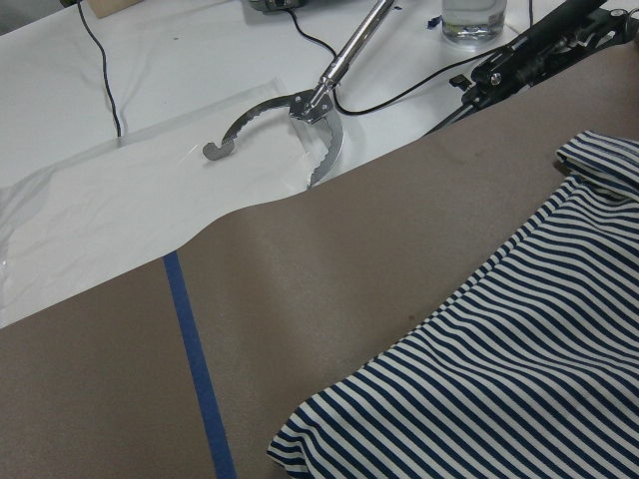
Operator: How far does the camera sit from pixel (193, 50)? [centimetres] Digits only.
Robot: 64
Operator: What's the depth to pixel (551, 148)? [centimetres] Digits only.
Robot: 30
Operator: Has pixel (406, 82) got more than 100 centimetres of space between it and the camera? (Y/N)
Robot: N
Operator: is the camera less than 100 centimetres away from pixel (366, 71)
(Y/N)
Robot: Y
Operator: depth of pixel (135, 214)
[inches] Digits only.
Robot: 19
